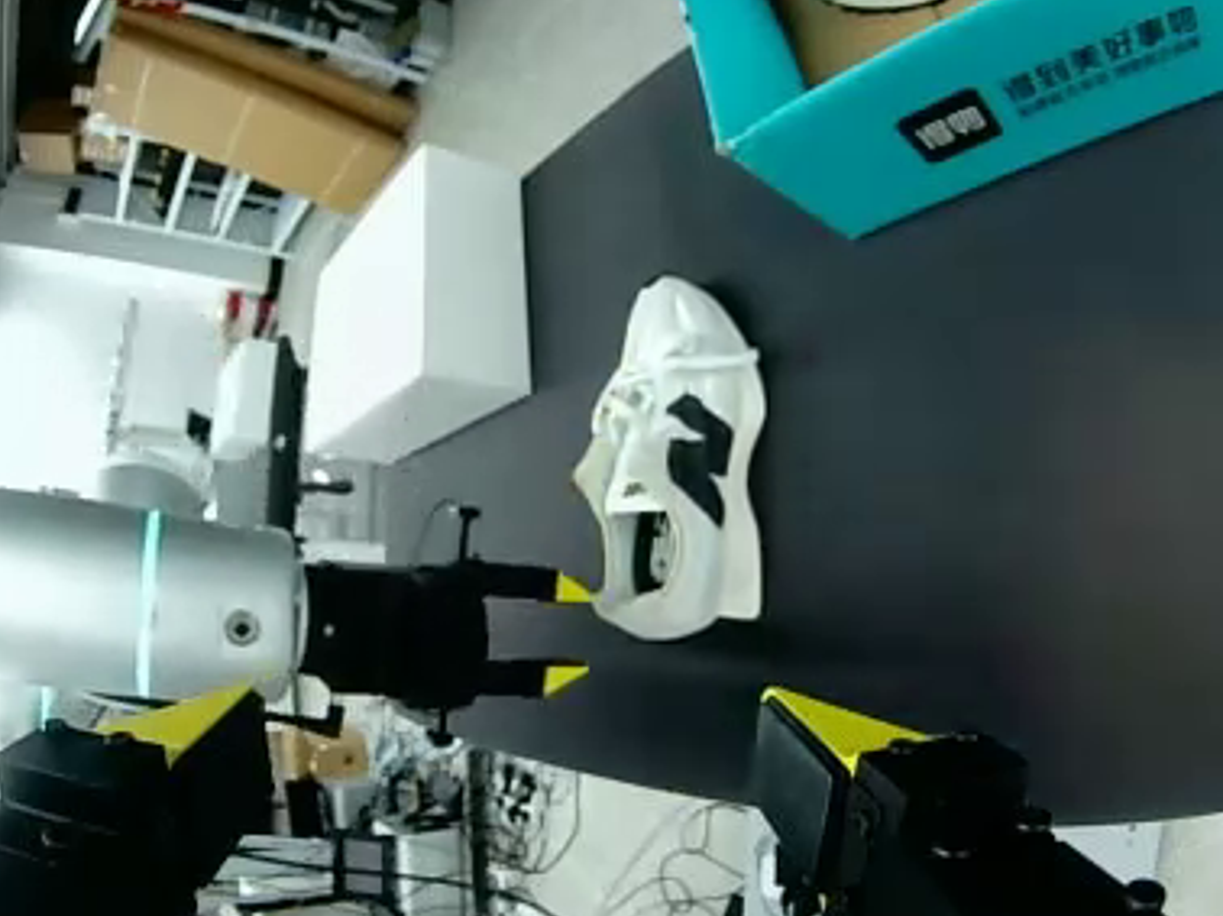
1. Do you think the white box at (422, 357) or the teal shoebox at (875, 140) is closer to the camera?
The teal shoebox.
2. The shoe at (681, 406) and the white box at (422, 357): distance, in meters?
It's about 0.301 meters.
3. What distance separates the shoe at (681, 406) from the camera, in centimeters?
49.4 centimeters, roughly.
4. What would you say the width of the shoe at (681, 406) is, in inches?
Somewhere near 5.0 inches.
